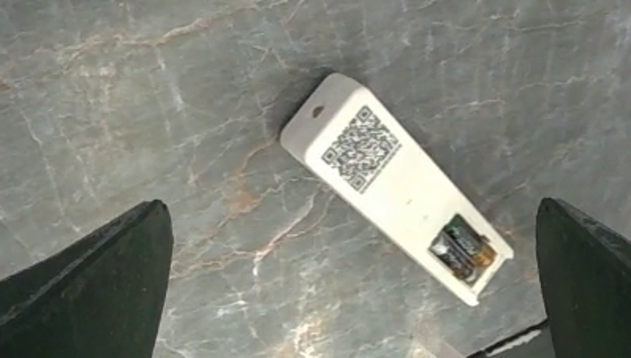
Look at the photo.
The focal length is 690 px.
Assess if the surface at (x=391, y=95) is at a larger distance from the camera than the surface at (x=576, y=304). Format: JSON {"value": true}
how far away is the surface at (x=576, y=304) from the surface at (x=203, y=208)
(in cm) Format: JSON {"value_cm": 15.9}
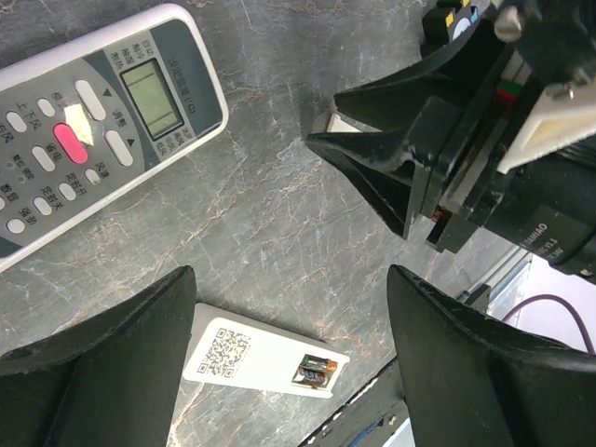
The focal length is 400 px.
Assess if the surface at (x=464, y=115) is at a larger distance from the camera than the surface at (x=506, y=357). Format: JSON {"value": true}
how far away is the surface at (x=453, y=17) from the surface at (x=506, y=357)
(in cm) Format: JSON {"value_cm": 27.6}
